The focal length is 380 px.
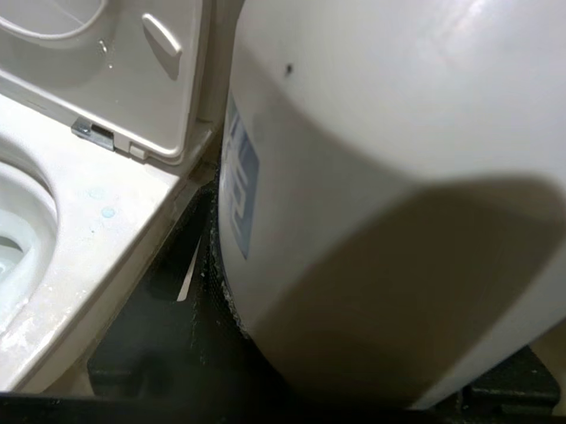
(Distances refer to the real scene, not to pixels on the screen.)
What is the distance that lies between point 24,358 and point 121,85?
0.937 feet

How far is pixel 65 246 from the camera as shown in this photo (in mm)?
398

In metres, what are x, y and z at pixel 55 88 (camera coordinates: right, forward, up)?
(-0.256, 0.413, 0.140)

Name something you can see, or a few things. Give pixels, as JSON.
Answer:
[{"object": "white bottle", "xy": [418, 146]}]

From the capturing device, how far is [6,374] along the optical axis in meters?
0.334

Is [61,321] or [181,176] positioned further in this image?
[181,176]

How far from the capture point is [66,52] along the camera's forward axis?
37.4cm

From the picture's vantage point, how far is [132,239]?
1.398 ft

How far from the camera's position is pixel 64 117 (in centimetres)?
44.2

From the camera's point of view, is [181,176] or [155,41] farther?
[181,176]

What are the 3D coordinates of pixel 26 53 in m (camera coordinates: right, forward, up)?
(-0.273, 0.387, 0.168)

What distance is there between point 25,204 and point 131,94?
24.1cm

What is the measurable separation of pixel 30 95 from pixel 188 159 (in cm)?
19.6

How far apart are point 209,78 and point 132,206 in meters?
0.175

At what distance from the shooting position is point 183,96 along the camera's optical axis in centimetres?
38.3

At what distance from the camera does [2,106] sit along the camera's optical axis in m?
0.438

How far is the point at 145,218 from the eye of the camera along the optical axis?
0.441 m
